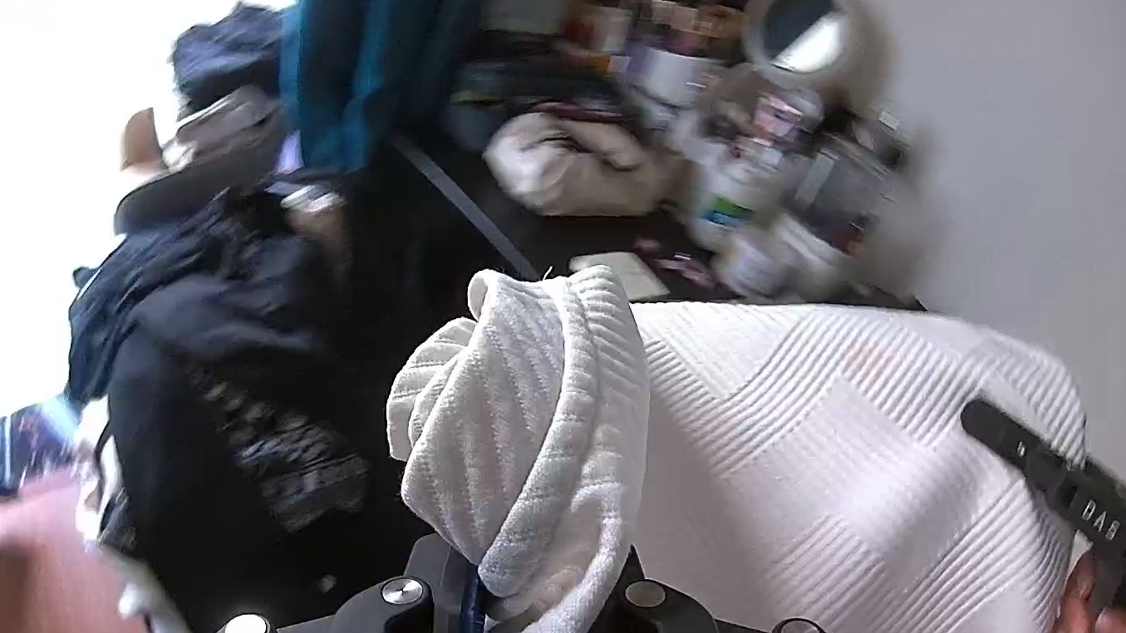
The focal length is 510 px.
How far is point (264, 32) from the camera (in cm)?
80.6
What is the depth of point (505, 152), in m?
0.689
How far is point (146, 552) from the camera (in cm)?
35.9
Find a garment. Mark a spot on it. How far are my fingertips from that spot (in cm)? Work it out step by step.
Where the fingertips would meet: at (521, 489), depth ≈ 13.1 cm
Garment: at (520, 409), depth ≈ 8.6 cm
Ahead = object depth - fingertip depth = 8.6 - 13.1 = -4.5 cm
Right of the fingertips ≈ 0.0 cm
Down from the fingertips ≈ -2.6 cm
Straight-line distance = √(ahead² + right² + down²) = √((-4.5)² + 0.0² + (-2.6)²) = 5.2 cm
